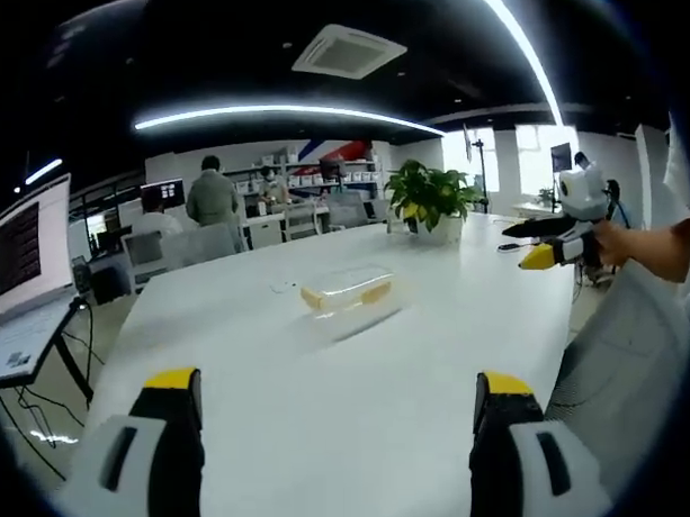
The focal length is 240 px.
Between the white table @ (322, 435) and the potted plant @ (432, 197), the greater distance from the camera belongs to the potted plant.
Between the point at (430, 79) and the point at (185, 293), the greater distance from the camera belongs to the point at (430, 79).
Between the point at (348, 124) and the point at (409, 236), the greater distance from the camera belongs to the point at (348, 124).
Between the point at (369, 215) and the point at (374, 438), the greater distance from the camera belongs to the point at (369, 215).
